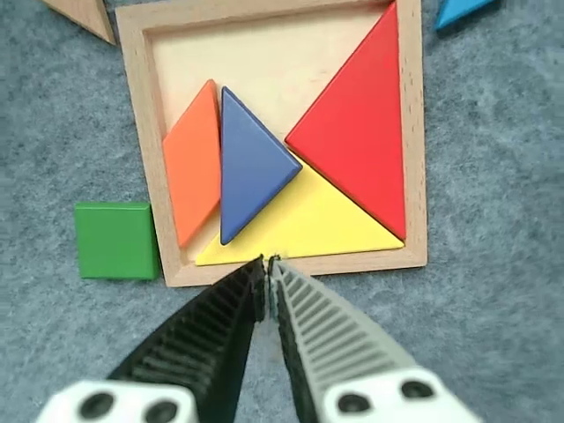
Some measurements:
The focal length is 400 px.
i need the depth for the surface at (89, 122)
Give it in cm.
18.0 centimeters
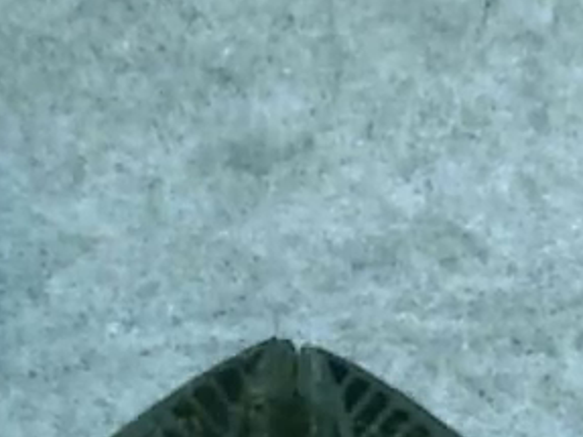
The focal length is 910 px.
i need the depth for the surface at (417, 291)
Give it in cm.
15.5 centimeters
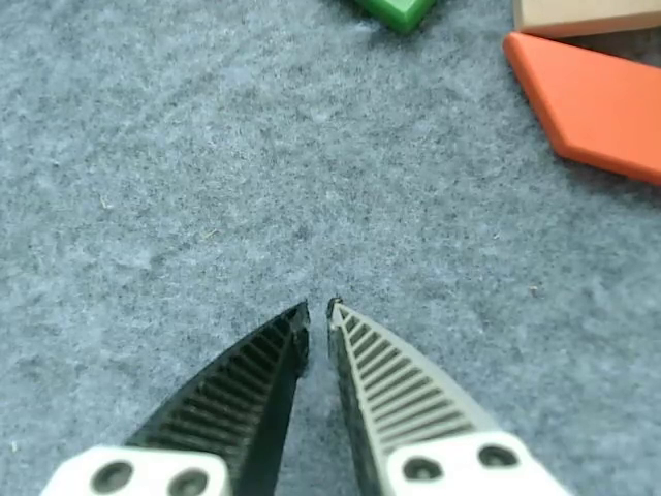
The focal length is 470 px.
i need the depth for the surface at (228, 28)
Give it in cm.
14.1 centimeters
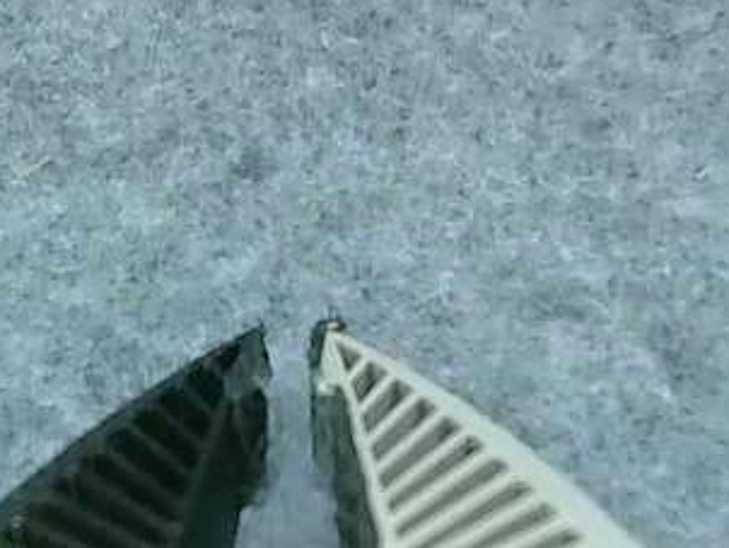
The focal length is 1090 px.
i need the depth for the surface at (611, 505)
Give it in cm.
12.8 centimeters
